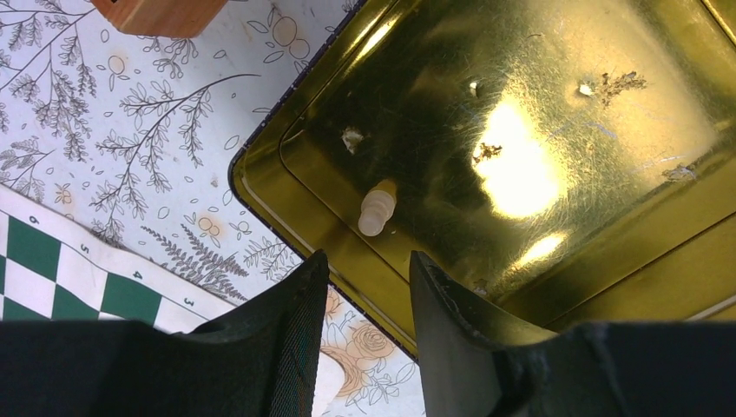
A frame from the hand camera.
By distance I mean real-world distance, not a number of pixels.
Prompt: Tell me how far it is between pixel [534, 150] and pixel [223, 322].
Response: Just about 14.9 centimetres.

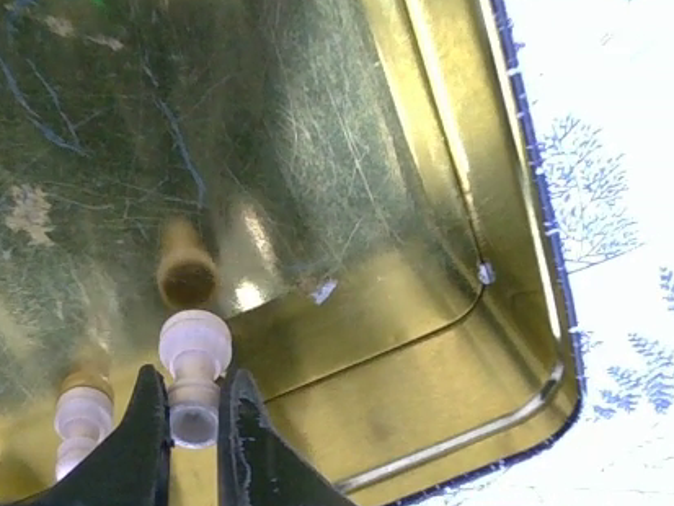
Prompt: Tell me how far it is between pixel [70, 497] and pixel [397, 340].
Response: Just about 12.9 centimetres.

